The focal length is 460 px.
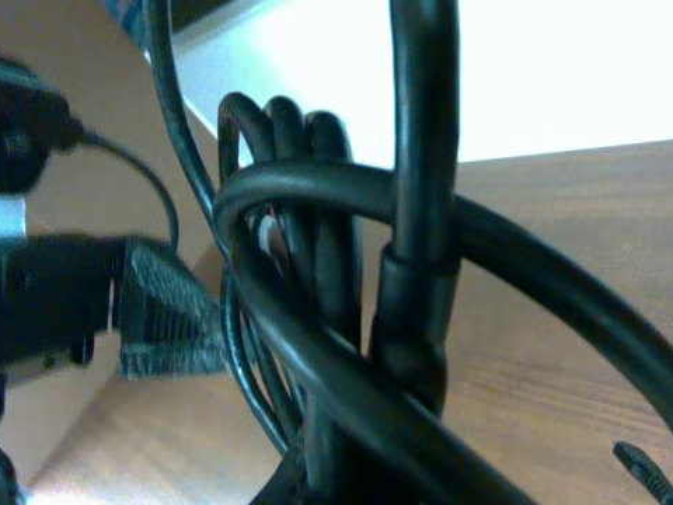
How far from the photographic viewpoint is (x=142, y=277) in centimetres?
21.5

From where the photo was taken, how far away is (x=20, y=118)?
164mm

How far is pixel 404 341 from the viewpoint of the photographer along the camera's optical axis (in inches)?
2.67

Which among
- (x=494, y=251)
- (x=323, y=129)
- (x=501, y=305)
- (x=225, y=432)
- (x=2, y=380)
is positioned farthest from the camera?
(x=225, y=432)

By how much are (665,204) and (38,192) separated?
1.006 meters

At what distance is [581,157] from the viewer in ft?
2.174

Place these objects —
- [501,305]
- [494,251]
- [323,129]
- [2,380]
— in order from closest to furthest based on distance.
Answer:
[494,251] → [323,129] → [2,380] → [501,305]

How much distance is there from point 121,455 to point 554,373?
2.312 feet

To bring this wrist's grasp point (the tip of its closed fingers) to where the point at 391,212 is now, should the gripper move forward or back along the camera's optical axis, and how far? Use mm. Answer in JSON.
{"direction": "back", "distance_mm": 28}

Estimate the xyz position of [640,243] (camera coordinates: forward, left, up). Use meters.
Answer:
(0.521, -0.367, 0.011)

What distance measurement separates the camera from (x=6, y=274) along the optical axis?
0.179m

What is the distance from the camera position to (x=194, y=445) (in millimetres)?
708

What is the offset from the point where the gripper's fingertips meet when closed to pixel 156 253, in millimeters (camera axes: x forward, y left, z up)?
(120, 89, 34)

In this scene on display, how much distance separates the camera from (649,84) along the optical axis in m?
0.558

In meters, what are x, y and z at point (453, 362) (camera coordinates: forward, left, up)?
(0.556, -0.146, -0.137)

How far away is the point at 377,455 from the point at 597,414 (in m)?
0.465

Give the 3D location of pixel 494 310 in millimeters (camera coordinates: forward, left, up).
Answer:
(572, -204, -75)

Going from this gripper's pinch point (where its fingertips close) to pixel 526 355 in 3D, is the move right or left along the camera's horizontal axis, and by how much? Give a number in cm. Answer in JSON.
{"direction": "right", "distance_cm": 21.3}

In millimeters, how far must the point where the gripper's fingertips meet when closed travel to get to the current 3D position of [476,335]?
504

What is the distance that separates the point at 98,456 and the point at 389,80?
0.818 metres

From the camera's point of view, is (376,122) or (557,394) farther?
(376,122)

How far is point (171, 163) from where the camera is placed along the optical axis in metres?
1.041

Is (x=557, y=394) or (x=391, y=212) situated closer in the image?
(x=391, y=212)

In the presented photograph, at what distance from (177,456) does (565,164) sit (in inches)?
29.27

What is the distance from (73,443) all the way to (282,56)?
2.680 ft

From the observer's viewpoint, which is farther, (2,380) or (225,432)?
(225,432)

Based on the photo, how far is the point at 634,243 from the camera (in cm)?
52.4
